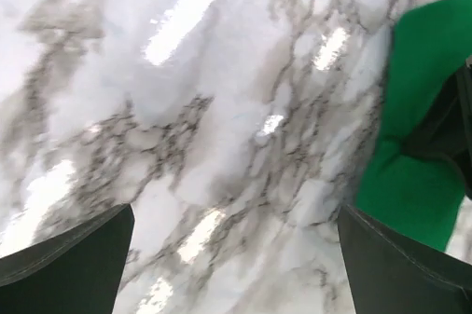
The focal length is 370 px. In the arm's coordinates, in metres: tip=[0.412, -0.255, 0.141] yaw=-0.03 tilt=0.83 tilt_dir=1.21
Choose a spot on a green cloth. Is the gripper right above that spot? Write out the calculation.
Green cloth: at (414, 196)
Where the gripper would land: (185, 177)
Gap right in the image: about 0.156 m
Gap up in the image: about -0.014 m
Image right, in the arm's axes = (cos(yaw), sin(yaw)) = (cos(-0.03), sin(-0.03)) = (1.000, -0.030)
Image up, in the arm's axes = (-sin(yaw), cos(yaw)) = (0.030, 1.000)
Move = gap right * image right + gap up * image up = 0.156 * (1.000, -0.030) + (-0.014) * (0.030, 1.000) = (0.156, -0.019) m
Goal = tip + move = (0.412, -0.255) + (0.156, -0.019) = (0.568, -0.274) m
Length of the move = sqrt(0.156^2 + (-0.019)^2) = 0.157 m
Lined up (within 0.02 m)? 0.157 >= 0.02, so no
